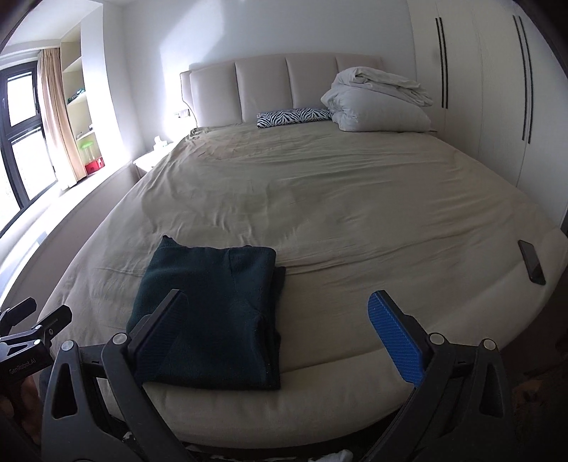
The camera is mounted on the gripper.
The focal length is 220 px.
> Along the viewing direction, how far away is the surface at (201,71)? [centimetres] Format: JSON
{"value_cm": 153.6}
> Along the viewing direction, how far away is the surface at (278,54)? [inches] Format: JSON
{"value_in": 58.6}
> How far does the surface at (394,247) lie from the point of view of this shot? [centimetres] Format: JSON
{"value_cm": 41.9}
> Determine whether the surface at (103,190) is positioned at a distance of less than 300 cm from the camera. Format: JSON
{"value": true}
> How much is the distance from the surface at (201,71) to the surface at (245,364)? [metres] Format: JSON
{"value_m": 2.156}
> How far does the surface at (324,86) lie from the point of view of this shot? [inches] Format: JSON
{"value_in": 64.1}
